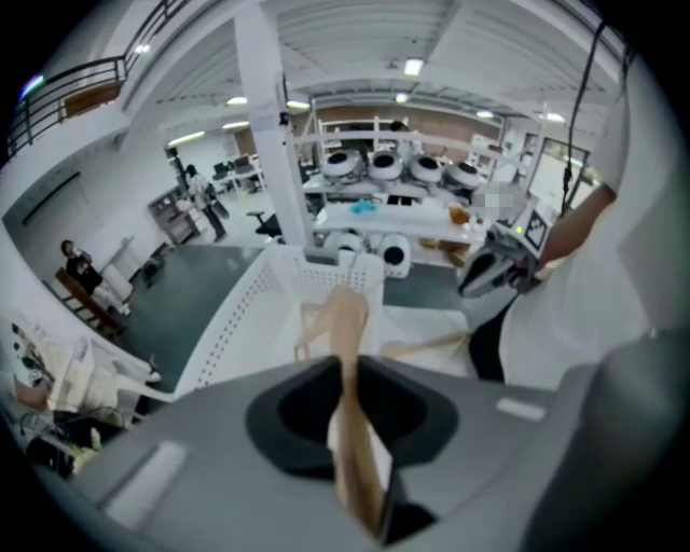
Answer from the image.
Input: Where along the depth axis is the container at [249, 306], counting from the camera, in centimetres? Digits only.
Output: 29.4
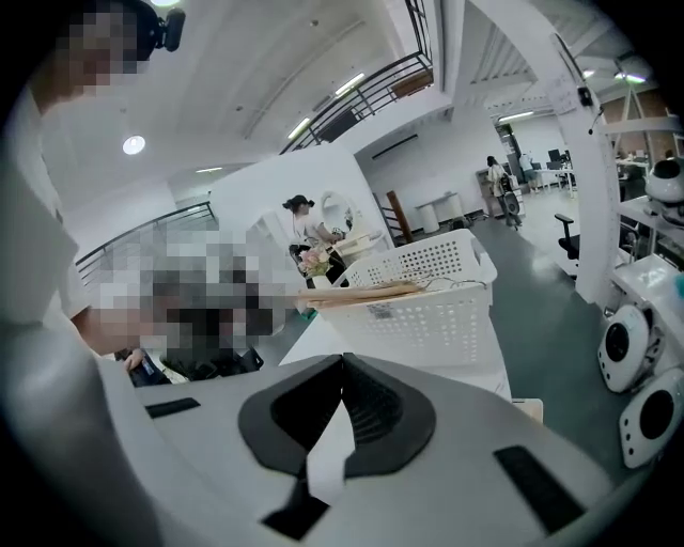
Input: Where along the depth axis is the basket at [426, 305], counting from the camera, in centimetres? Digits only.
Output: 22.6
